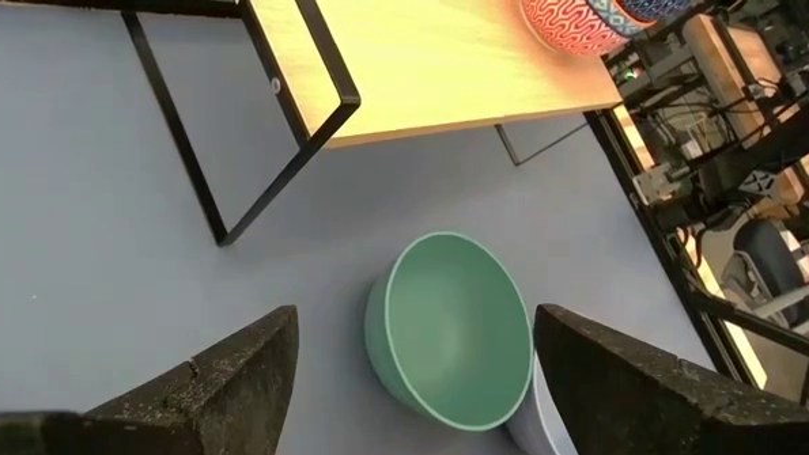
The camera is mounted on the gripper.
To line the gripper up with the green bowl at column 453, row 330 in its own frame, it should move 5.7 cm to the right and 15.1 cm down.
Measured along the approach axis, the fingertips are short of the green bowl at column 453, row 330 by 25.5 cm.
